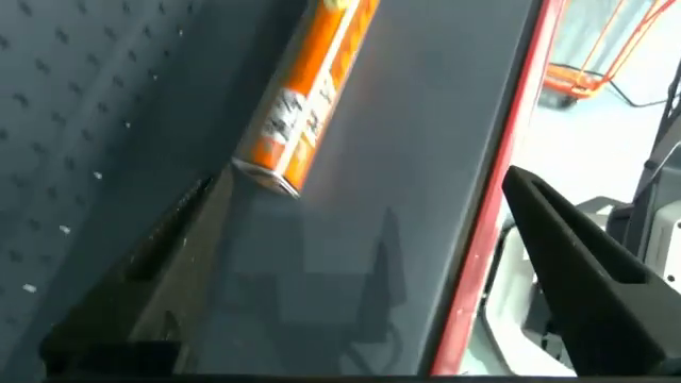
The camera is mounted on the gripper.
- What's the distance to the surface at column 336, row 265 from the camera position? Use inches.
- 9.2 inches
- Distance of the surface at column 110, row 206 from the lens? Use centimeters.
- 27.8 centimeters
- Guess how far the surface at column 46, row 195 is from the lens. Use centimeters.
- 25.3 centimeters
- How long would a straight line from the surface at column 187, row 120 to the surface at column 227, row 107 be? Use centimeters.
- 3.5 centimeters
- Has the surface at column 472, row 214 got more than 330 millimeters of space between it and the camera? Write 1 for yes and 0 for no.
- 0
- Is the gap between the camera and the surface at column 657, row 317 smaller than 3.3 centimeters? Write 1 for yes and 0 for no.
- 0
